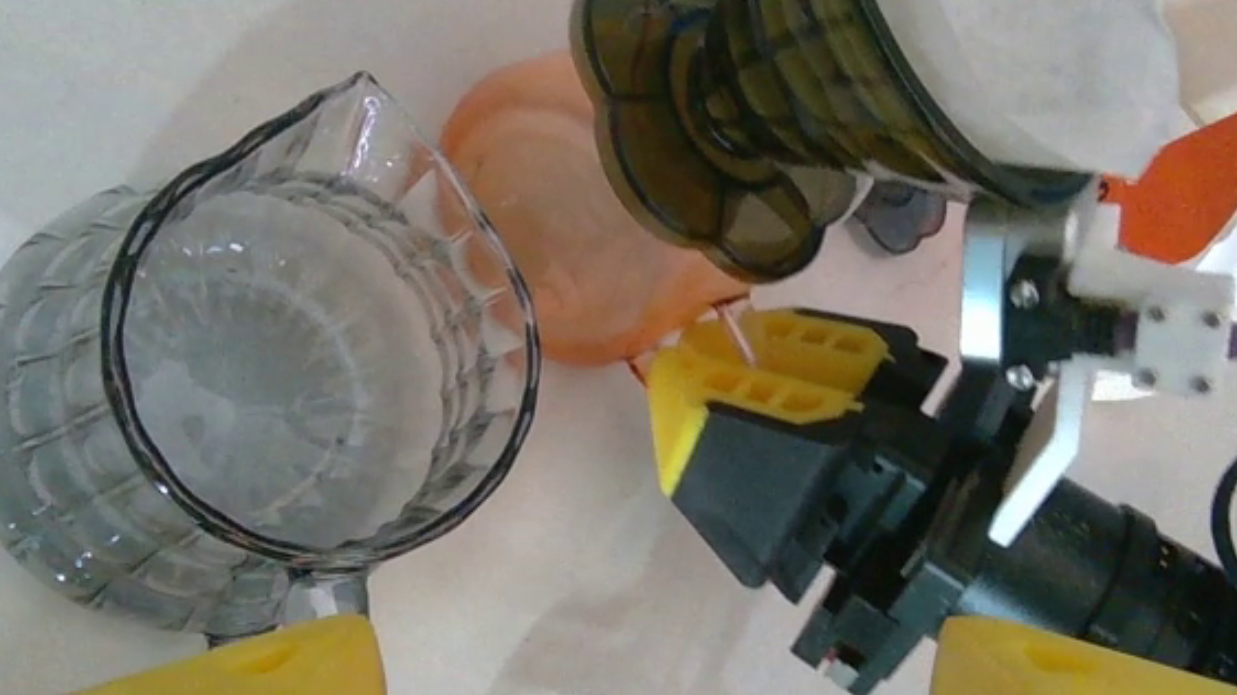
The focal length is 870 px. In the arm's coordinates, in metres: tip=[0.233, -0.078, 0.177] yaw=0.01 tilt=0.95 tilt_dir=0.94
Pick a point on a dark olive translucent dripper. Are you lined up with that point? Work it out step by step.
Dark olive translucent dripper: pixel (749, 80)
Spot straight below the gripper: (239, 611)
Error right in the picture ≈ 0.061 m
Error up in the picture ≈ 0.114 m
Picture right, in the arm's axes = (cos(yaw), sin(yaw)) = (cos(0.01), sin(0.01)) = (1.000, 0.010)
Picture up, in the arm's axes = (-sin(yaw), cos(yaw)) = (-0.010, 1.000)
Move = error right × picture right + error up × picture up = 0.061 × (1.000, 0.010) + 0.114 × (-0.010, 1.000) = (0.060, 0.115) m
Target = tip + move = (0.233, -0.078) + (0.060, 0.115) = (0.293, 0.037) m
Distance to move = √(0.060² + 0.115²) = 0.130 m
Lined up (within 0.02 m)? 0.130 ≥ 0.02, so no
